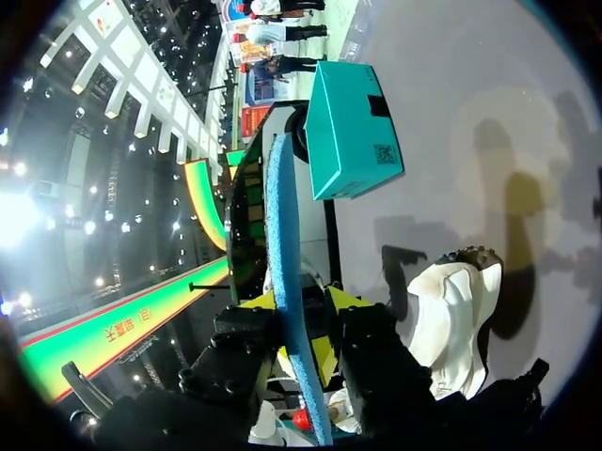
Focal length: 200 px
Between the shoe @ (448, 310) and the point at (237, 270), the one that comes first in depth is the shoe @ (448, 310).
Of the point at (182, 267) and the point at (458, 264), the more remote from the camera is the point at (182, 267).
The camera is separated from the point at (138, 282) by 3.9 m.
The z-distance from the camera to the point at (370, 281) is 0.6 m.
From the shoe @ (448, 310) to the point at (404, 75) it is 0.4 m.
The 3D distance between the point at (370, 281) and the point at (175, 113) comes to 7.8 m.
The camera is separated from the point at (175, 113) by 5.4 m.
